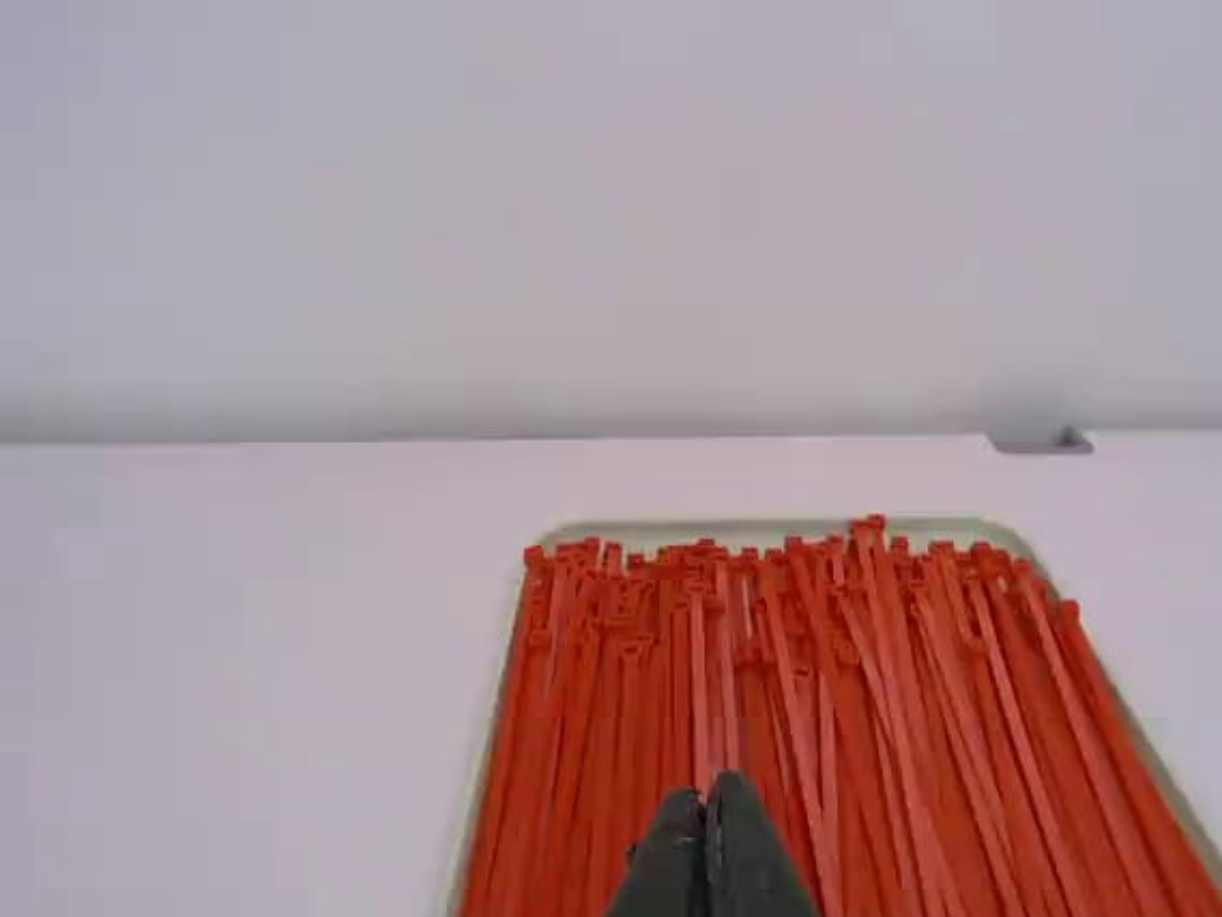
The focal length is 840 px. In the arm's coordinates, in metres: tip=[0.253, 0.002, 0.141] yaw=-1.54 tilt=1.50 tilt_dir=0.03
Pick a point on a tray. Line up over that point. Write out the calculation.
Tray: pixel (754, 529)
Spot straight below the gripper: below the image
Gap right in the image ≈ 0.027 m
Gap up in the image ≈ 0.328 m
Image right, in the arm's axes = (cos(yaw), sin(yaw)) = (cos(-1.54), sin(-1.54)) = (0.031, -1.000)
Image up, in the arm's axes = (-sin(yaw), cos(yaw)) = (1.000, 0.031)
Move = gap right × image right + gap up × image up = 0.027 × (0.031, -1.000) + 0.328 × (1.000, 0.031) = (0.329, -0.017) m
Target = tip + move = (0.253, 0.002) + (0.329, -0.017) = (0.582, -0.015) m
Distance to move = √(0.329² + (-0.017)²) = 0.329 m
Lined up already (within 0.02 m)? 0.329 ≥ 0.02, so no
